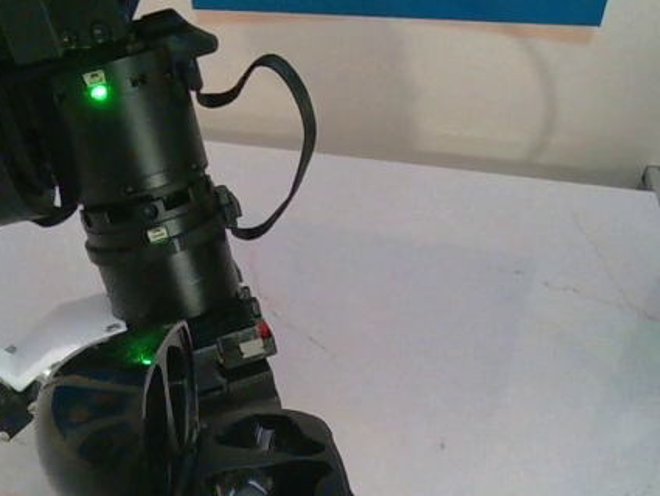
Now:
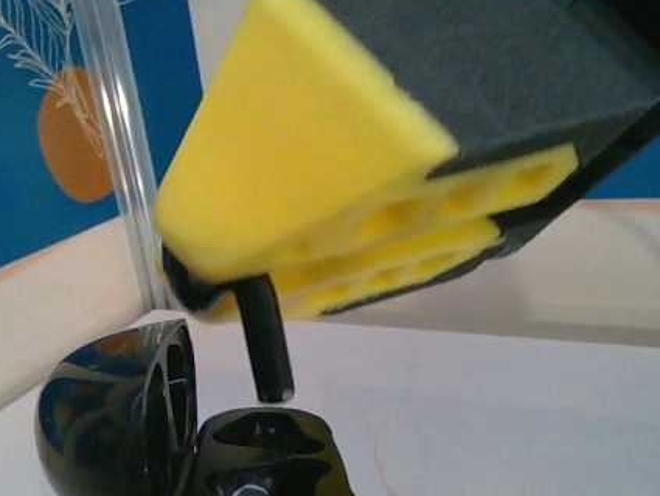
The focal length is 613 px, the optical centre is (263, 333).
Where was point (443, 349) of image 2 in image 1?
[330, 171]
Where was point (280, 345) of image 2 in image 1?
moved
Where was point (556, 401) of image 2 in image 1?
[428, 221]
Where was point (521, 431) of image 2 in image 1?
[391, 245]
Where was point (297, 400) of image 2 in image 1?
hidden
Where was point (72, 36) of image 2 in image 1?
out of view
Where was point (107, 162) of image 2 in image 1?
out of view
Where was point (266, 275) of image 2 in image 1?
moved
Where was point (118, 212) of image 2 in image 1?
out of view
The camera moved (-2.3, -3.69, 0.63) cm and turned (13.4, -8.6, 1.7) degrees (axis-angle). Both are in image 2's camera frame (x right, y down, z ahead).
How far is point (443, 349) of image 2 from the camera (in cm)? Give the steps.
In image 1: (330, 171)
Lens distortion: small
Corrected for the turn = (330, 171) rotated by (-13.4, 8.6, -1.7) degrees = (419, 313)
Parallax in y = 313 - 349 = -36 px
Pixels from centre = 313 - 333 = -20 px
Depth = (focal length · move down - pixels from centre · move ahead) / parallax = (613 · (-3.69) - (-20) · 0.63) / (-36) = (-2261.97 - (-12.6)) / (-36) = -2249.37 / (-36) = 62.5 cm
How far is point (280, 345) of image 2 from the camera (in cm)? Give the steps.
In image 1: it moved, so can't triangulate
Estimated depth ≈ 9.1 cm
